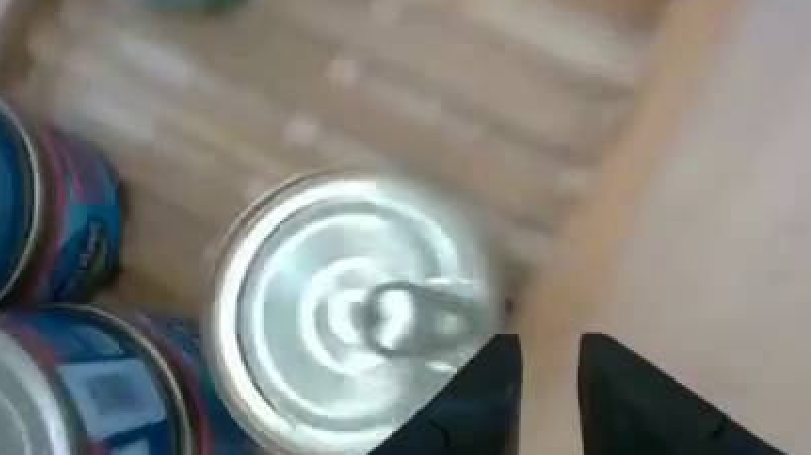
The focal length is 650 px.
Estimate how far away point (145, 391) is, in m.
0.167
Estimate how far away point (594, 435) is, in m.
0.092
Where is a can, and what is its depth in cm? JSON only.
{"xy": [359, 288], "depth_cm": 16.7}
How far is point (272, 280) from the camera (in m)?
0.166
